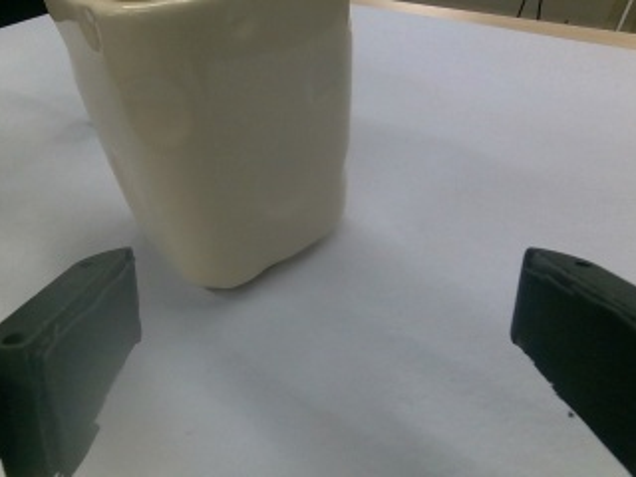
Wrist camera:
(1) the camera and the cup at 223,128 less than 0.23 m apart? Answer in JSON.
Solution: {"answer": true}
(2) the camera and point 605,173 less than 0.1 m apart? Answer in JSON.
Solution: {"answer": false}
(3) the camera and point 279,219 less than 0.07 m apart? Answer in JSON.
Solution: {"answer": false}
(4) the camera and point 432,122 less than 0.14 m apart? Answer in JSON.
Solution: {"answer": false}
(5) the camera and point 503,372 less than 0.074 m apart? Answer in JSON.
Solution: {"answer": false}
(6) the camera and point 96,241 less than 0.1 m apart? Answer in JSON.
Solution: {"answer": false}
